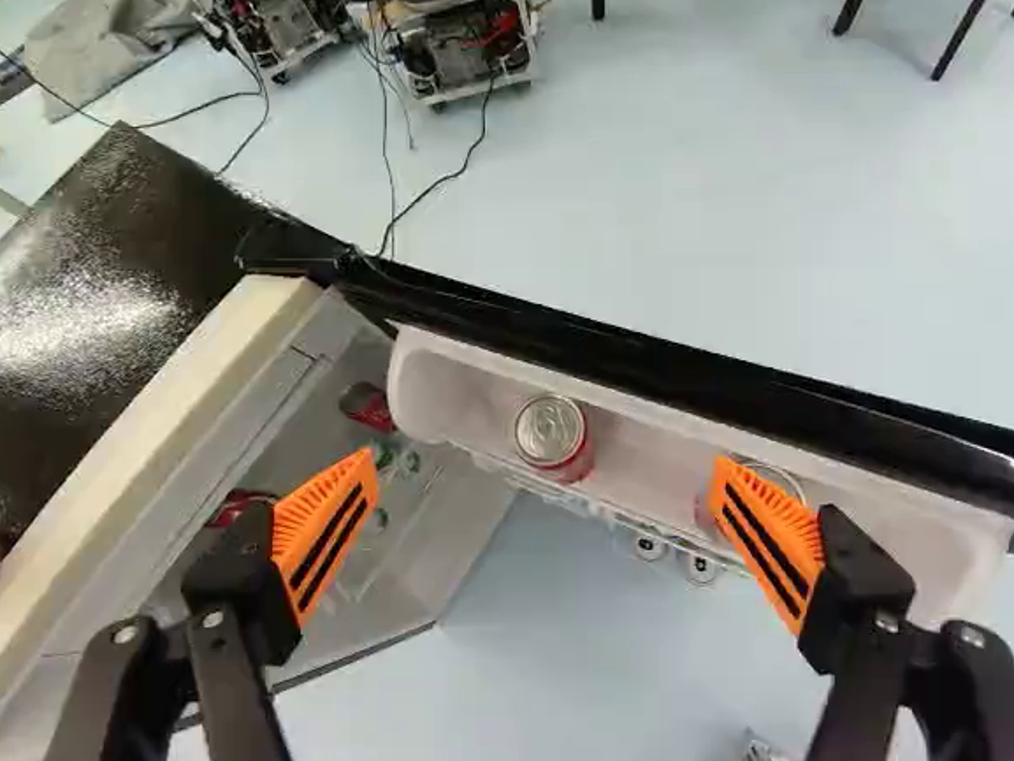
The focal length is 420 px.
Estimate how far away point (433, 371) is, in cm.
33.7
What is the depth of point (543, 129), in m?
1.457
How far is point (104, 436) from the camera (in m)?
0.278
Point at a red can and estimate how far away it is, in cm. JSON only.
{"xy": [550, 427], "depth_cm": 30.3}
